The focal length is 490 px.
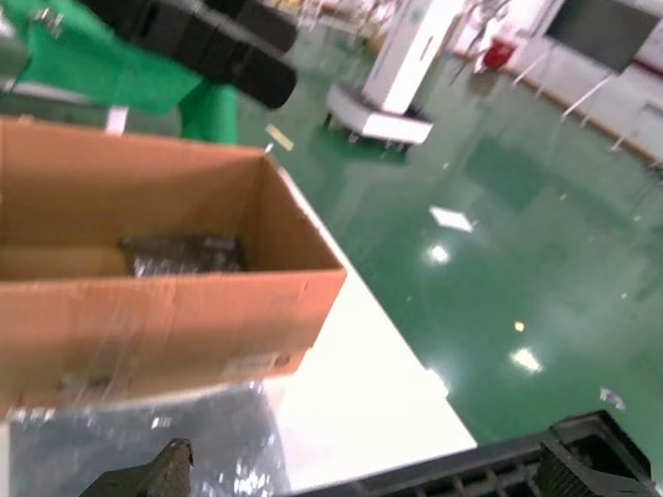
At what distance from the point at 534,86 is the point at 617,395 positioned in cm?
576.0

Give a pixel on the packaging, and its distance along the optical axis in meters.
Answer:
(148, 440), 0.451 meters

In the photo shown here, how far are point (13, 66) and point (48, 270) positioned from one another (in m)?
2.332

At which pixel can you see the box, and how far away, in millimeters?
[148, 285], 382 millimeters

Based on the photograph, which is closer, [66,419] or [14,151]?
[66,419]

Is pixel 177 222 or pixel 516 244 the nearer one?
pixel 177 222

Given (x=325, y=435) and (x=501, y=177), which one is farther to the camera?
(x=501, y=177)

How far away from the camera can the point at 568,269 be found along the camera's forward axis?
2920 mm

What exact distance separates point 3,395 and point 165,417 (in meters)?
0.141

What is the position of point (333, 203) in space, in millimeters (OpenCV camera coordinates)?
(14, -232, 2534)

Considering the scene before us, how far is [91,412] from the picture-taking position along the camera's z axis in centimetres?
45.0

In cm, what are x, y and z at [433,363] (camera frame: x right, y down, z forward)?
(38.0, 43.1, 181.6)

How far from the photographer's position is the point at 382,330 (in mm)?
706

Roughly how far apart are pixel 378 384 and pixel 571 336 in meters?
2.051

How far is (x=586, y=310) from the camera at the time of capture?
8.550 feet

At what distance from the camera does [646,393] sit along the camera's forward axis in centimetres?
216.7

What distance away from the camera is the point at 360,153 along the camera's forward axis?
3.196 meters

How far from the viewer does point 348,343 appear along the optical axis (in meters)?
0.656

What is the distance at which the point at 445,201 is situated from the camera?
3072mm
